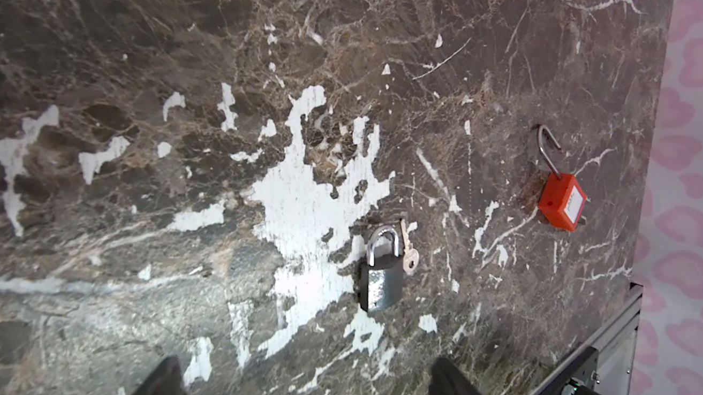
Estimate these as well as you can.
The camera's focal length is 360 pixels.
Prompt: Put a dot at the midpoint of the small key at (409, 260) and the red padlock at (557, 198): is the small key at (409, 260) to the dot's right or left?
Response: Left

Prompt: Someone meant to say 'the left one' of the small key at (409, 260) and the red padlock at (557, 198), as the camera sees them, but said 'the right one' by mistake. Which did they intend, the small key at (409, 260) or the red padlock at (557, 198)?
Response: The small key

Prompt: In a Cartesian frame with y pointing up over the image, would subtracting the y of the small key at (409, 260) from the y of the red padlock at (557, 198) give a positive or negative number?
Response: Positive

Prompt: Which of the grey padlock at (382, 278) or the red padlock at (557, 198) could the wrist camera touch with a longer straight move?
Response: The red padlock

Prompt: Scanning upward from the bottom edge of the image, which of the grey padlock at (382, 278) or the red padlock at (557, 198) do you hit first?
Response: The grey padlock

